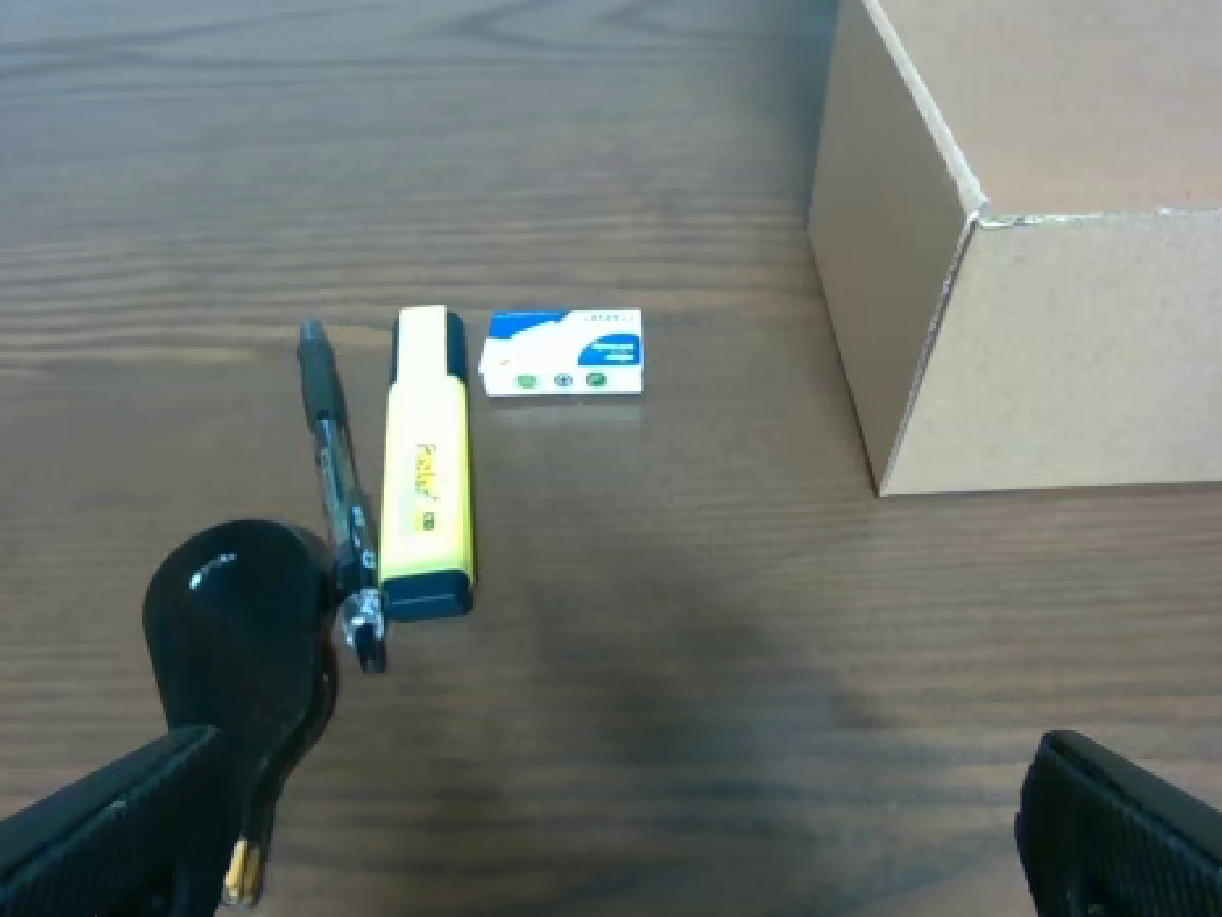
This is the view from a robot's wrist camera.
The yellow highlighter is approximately 2.5 cm in width.
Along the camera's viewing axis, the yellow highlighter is 24.9 cm out.
